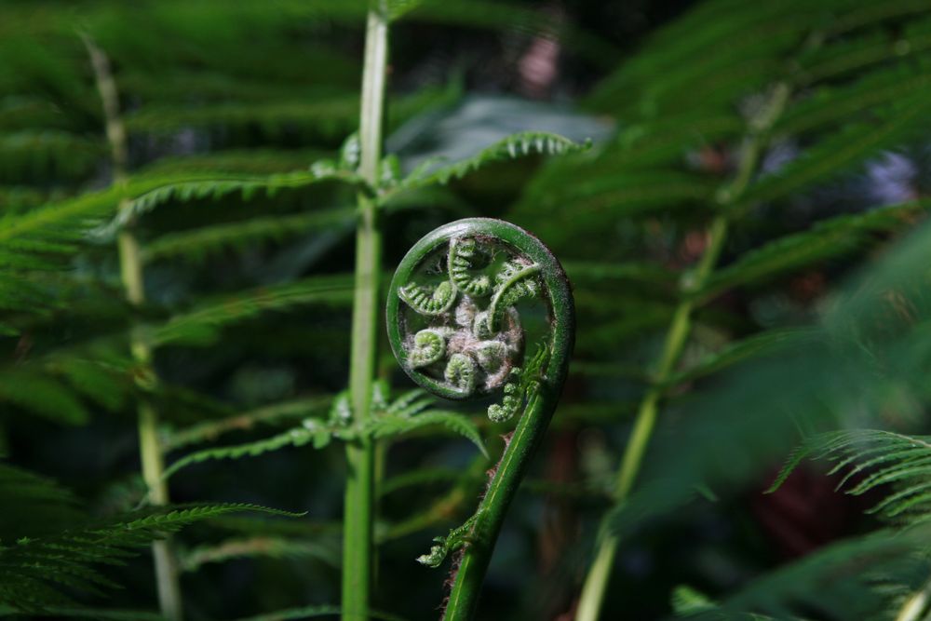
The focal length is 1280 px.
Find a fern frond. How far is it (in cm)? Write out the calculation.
Position in the image: (219, 188)
Opposite edges: (100, 233), (353, 173)
Size in pixels = √((353 − 100)² + (233 − 173)²) = 260 px
Actual size ≈ 6.0 cm
Distance = focal length × actual size / size in pixels = 1280 × 6.0 / 260 = 29.5 cm
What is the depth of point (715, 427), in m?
0.208
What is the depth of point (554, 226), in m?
0.419
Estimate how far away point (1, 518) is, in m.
0.281
